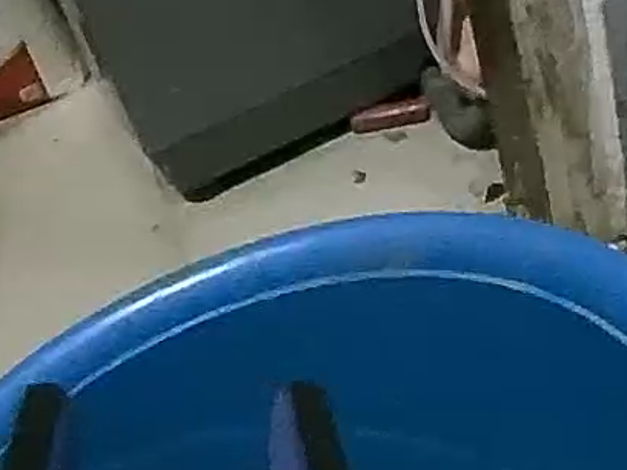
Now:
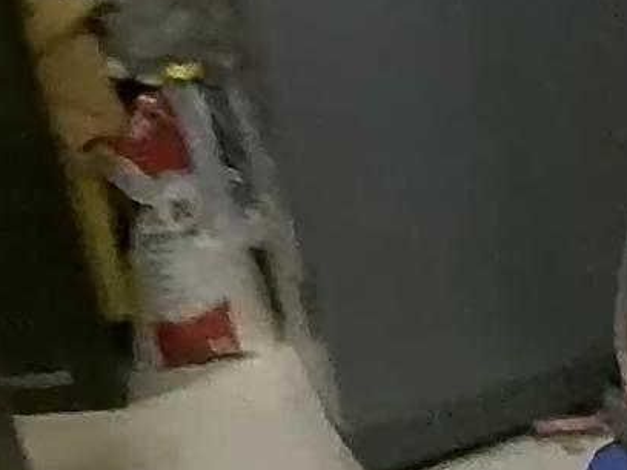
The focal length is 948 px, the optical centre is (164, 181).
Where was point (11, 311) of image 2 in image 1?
out of view
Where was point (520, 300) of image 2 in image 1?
out of view
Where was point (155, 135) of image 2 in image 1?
out of view
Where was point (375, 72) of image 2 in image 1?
out of view
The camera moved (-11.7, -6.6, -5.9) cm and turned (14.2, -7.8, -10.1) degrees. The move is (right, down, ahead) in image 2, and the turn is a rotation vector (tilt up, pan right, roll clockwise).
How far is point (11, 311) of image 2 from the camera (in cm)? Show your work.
In image 1: out of view, so can't triangulate
Depth ≈ 159.1 cm
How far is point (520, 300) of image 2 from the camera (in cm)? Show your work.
In image 1: out of view, so can't triangulate
Depth ≈ 109.1 cm
